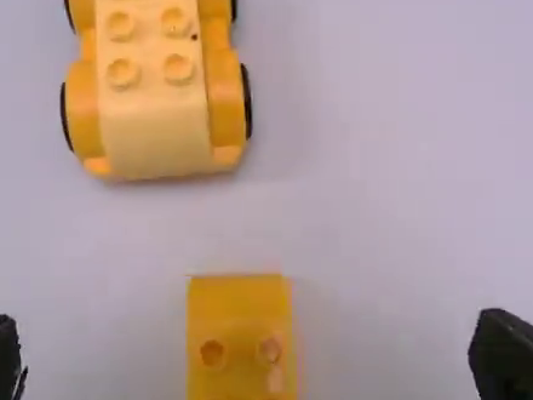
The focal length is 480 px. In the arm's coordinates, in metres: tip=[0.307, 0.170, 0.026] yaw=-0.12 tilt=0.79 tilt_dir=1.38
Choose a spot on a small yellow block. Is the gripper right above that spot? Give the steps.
Small yellow block: pixel (241, 312)
Going straight down, the gripper lands at: (239, 337)
Offset right in the image ≈ 0.000 m
Offset up in the image ≈ 0.006 m
Image right, in the arm's axes = (cos(yaw), sin(yaw)) = (cos(-0.12), sin(-0.12)) = (0.993, -0.120)
Image up, in the arm's axes = (-sin(yaw), cos(yaw)) = (0.120, 0.993)
Move = offset right * image right + offset up * image up = 0.000 * (0.993, -0.120) + 0.006 * (0.120, 0.993) = (0.001, 0.006) m
New position = tip + move = (0.307, 0.170) + (0.001, 0.006) = (0.308, 0.176) m
Length of the move = sqrt(0.001^2 + 0.006^2) = 0.006 m
Lined up (within 0.02 m)? 0.006 < 0.02, so yes
